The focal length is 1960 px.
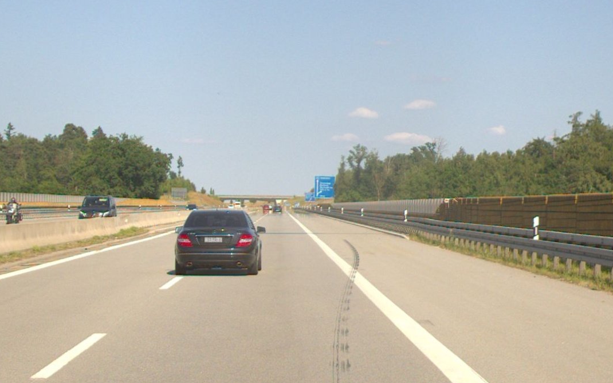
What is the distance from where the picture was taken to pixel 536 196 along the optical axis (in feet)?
215

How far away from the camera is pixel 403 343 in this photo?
21382 millimetres

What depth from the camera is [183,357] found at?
62.7ft

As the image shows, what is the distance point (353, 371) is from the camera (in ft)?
58.2

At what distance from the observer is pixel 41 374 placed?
56.3ft

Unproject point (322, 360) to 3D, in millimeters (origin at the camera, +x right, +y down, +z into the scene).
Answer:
(153, 1625, 18900)

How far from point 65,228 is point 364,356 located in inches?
1799

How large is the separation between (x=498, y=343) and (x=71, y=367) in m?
5.47

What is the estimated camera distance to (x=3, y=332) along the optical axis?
22.8m

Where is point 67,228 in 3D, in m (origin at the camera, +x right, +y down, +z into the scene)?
(-7.91, 1.23, 64.92)

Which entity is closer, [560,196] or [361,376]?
[361,376]

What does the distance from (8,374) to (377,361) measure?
145 inches

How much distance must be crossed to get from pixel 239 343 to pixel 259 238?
59.6ft

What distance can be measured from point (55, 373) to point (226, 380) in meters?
1.55

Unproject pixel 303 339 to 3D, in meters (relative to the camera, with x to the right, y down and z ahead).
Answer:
(-0.04, 1.65, 21.94)

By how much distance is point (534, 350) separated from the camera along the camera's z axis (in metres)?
20.5

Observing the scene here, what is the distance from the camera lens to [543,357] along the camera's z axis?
19.5 m

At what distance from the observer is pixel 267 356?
19228 millimetres

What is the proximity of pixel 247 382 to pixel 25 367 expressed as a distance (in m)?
2.54
